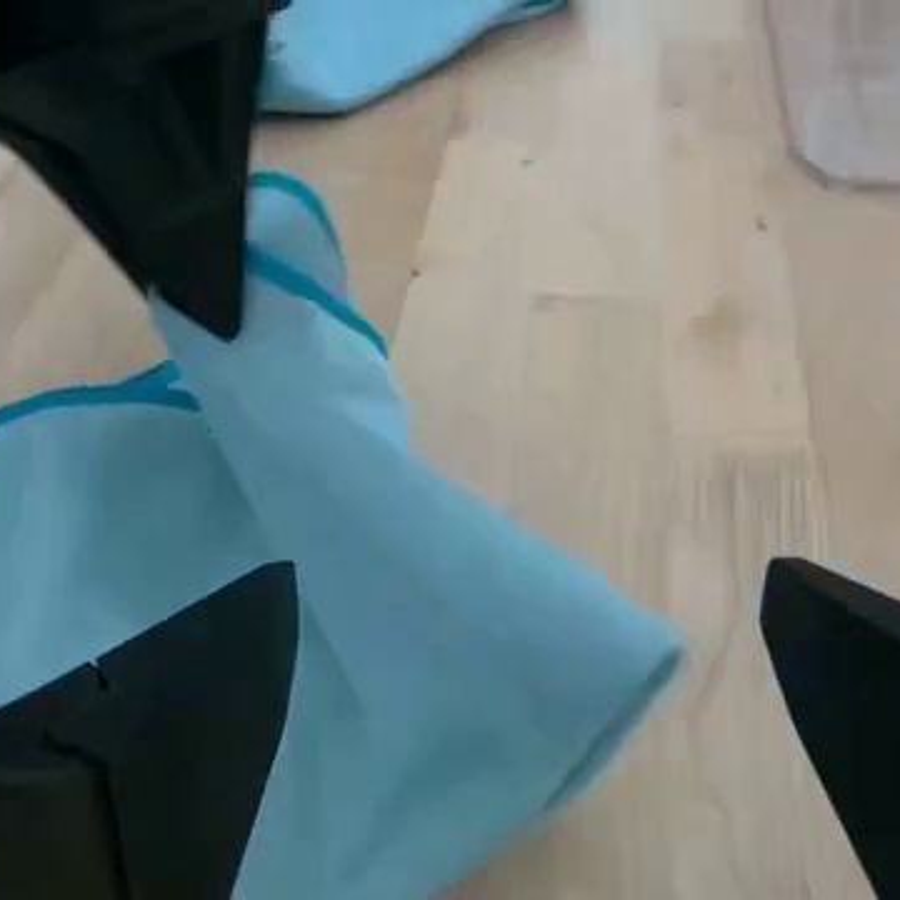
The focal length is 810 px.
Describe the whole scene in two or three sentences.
A light blue cloth with teal trim is pinched and lifted by a black pointed tool at the upper left, above a light wood surface. Two black gripper fingers reach in from the lower left and right, spread apart. Another piece of blue fabric lies at the top, and a pale, greyish object with a rounded corner is partly visible at the top right.
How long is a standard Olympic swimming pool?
A standard Olympic pool is 50 meters long.
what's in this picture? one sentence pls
A black gripper tip is holding up part of a light blue cloth with teal edging over a pale wooden surface, with another pair of black gripper fingers in the foreground.
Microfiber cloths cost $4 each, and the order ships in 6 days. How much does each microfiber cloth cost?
Each microfiber cloth costs $4.
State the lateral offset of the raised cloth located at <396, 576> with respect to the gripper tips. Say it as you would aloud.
one inch left
